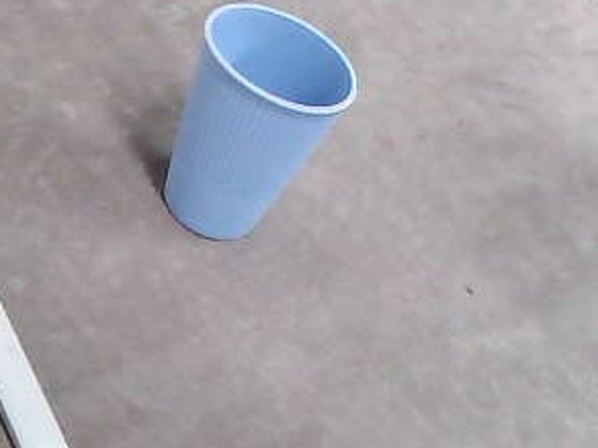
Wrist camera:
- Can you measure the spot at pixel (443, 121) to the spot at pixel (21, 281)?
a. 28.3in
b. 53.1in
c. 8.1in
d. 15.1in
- d
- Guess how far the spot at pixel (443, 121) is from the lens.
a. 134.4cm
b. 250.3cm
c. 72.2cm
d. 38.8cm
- c
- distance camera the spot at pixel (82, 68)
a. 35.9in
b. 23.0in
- b
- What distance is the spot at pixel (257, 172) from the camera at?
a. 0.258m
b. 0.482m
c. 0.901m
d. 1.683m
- b
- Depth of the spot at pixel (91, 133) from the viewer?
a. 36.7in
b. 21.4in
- b
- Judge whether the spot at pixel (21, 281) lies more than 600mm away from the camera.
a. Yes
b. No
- b
